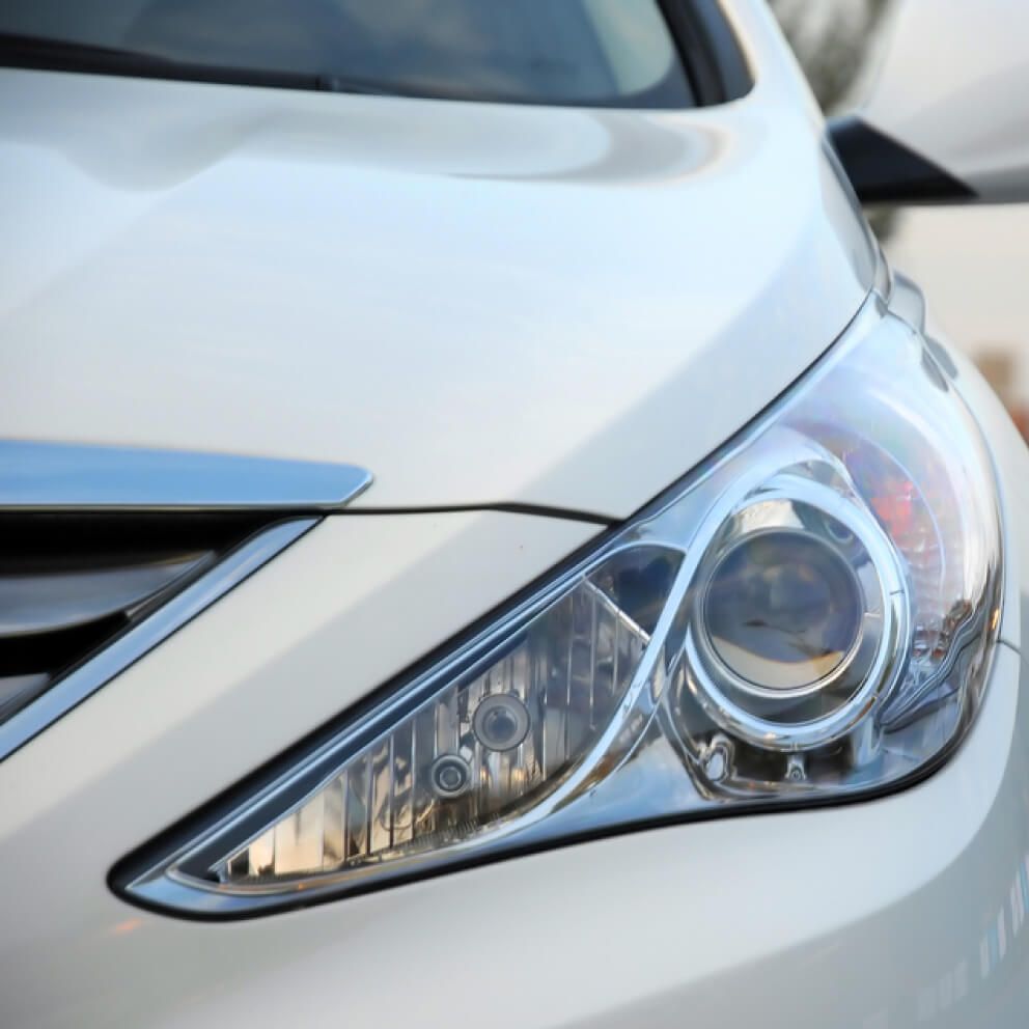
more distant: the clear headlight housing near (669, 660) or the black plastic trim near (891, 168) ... The black plastic trim
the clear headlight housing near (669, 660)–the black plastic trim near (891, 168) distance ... 75 cm
